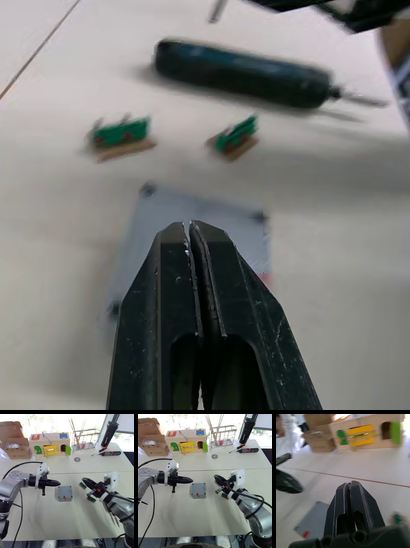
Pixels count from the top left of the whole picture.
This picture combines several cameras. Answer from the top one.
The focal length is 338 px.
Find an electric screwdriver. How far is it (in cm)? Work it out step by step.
Location: (244, 74)
Endpoints: (265, 99), (274, 58)
Size in the image = sqrt((274 - 265)^2 + (99 - 58)^2) = 42 px
True size: about 3.9 cm
Depth = focal length * true size / size in the image = 338 * 3.9 / 42 = 31.4 cm
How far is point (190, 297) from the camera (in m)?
0.063
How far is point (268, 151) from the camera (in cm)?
29.4
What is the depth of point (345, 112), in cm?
34.0
